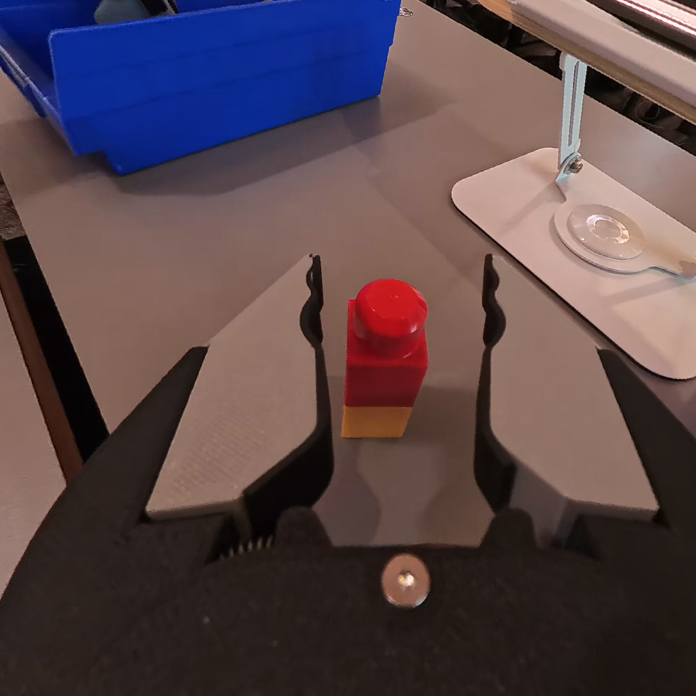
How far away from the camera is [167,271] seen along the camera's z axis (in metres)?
0.274

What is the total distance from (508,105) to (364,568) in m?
0.507

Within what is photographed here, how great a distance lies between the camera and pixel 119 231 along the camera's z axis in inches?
11.46

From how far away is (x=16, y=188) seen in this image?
30.8 cm

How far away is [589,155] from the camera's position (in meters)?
0.372

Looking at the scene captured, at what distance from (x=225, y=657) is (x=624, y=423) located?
0.068 meters

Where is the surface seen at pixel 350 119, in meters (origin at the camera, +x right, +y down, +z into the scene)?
(0.003, -0.227, 0.381)

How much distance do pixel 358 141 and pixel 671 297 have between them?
0.292 meters

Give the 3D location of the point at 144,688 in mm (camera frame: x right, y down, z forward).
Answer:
(-20, 33, 50)

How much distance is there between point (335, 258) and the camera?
0.285 meters

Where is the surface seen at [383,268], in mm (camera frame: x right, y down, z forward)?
(26, -59, 283)

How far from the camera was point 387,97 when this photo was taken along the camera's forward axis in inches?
16.13

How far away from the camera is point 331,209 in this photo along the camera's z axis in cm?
31.2

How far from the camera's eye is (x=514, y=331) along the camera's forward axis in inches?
3.65

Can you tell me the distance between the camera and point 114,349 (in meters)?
0.244

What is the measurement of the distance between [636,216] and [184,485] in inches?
15.53
